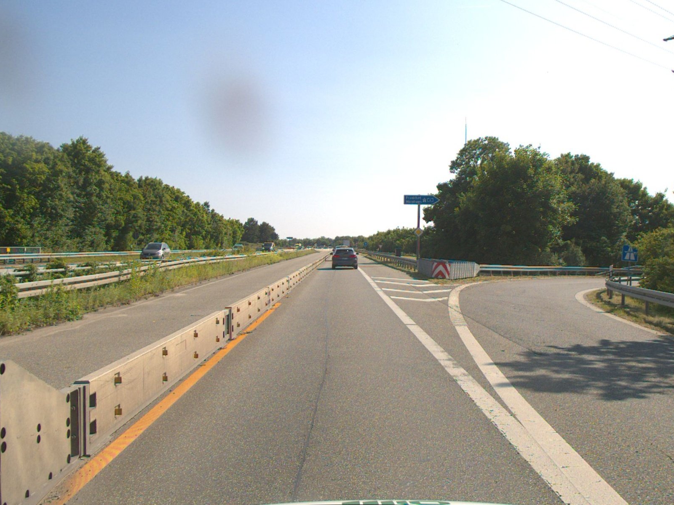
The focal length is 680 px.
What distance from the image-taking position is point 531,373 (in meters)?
8.60

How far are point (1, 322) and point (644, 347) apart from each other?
11.4 meters

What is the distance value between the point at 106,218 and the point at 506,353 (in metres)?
63.9

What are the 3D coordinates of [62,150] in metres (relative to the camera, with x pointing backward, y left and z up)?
(-65.03, 25.85, 9.16)

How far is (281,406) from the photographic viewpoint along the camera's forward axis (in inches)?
263

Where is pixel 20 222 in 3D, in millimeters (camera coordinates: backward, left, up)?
(-53208, 24315, 2189)

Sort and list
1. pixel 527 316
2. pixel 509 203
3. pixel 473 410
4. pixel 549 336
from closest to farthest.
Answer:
pixel 473 410 < pixel 549 336 < pixel 527 316 < pixel 509 203

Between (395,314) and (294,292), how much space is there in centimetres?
849

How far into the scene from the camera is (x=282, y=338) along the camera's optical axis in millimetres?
11714

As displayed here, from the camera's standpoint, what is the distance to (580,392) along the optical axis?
24.5 feet

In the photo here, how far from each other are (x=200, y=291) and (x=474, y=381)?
18.4m

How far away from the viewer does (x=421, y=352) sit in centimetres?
1008

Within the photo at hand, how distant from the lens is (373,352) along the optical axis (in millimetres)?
10373

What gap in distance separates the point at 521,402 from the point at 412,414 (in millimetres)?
1308

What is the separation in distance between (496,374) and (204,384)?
3.56 meters

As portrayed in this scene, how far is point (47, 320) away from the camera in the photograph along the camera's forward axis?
47.3 ft

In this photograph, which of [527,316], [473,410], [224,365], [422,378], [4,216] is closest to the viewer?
[473,410]

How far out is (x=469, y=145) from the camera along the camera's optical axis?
70962mm

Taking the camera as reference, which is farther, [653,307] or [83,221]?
[83,221]

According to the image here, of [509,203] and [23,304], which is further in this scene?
[509,203]

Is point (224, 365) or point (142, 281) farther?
point (142, 281)

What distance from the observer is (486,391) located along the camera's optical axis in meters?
7.46

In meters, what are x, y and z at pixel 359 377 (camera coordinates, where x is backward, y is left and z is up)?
(-8.20, -0.28, -1.44)
